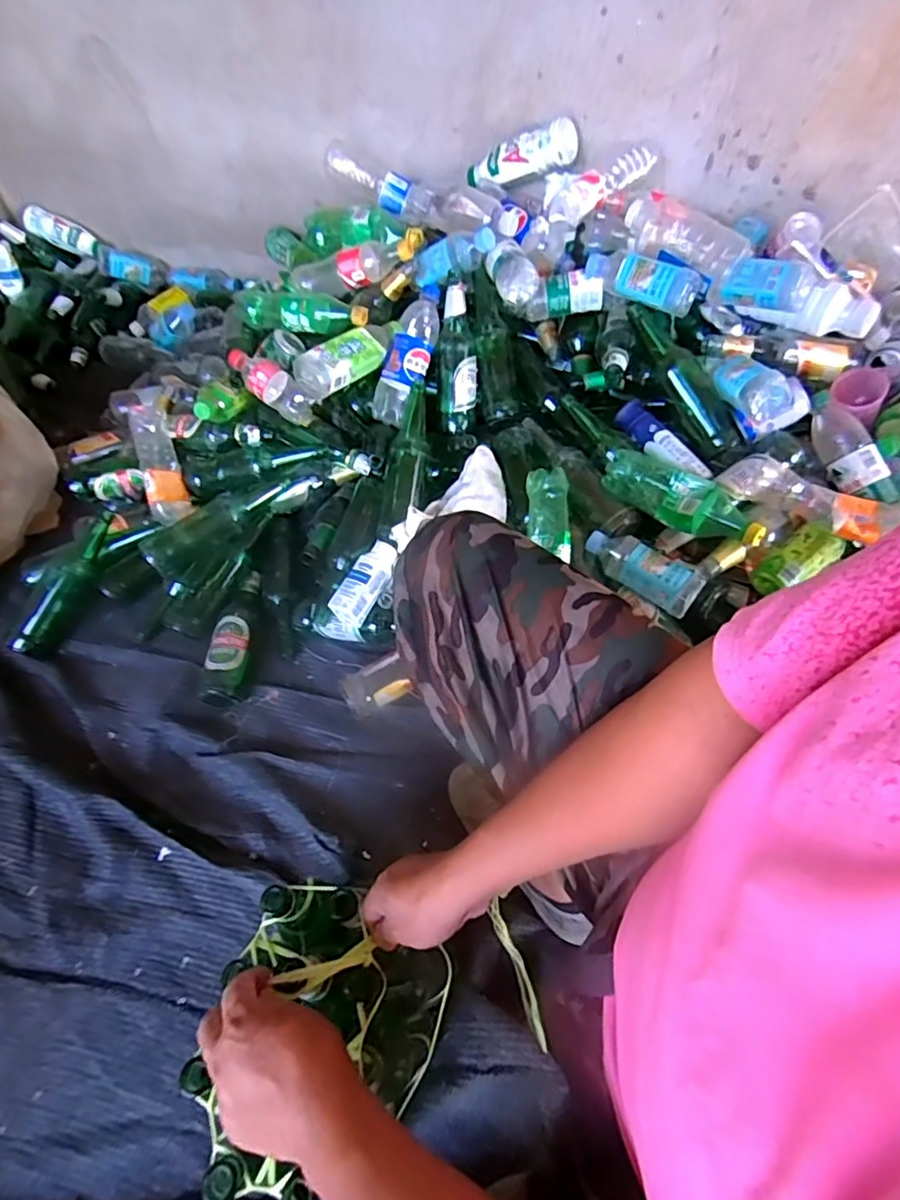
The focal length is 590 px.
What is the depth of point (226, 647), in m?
0.93
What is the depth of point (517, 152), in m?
0.95
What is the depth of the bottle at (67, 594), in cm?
98.3
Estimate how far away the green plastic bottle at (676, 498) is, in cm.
83.1
